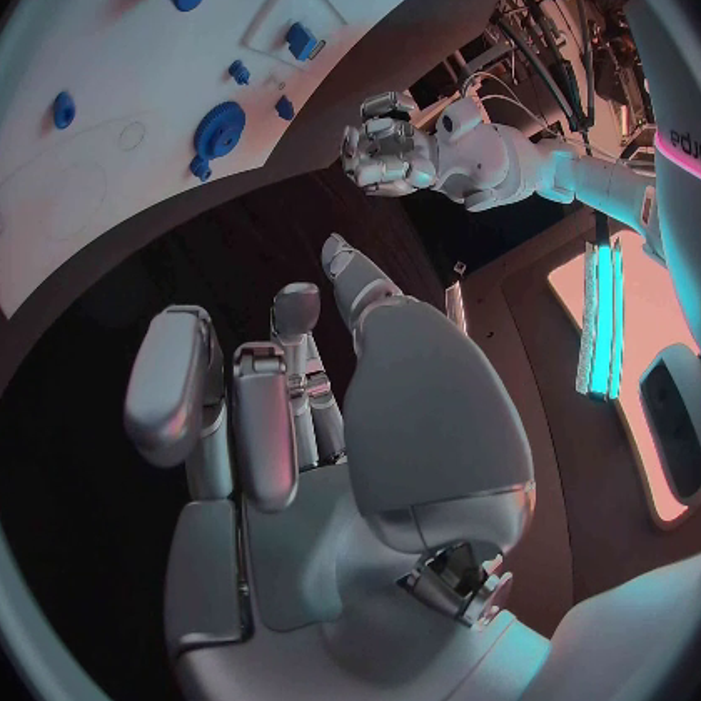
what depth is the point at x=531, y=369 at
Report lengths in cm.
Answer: approximately 138.7 centimeters
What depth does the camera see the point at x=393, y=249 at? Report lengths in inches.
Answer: approximately 72.6 inches
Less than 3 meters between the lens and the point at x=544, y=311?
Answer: yes
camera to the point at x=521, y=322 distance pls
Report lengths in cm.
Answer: approximately 165.1 centimeters
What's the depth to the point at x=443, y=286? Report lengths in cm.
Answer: approximately 265.5 centimeters
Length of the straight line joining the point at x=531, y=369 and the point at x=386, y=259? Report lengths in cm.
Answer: approximately 134.4 centimeters
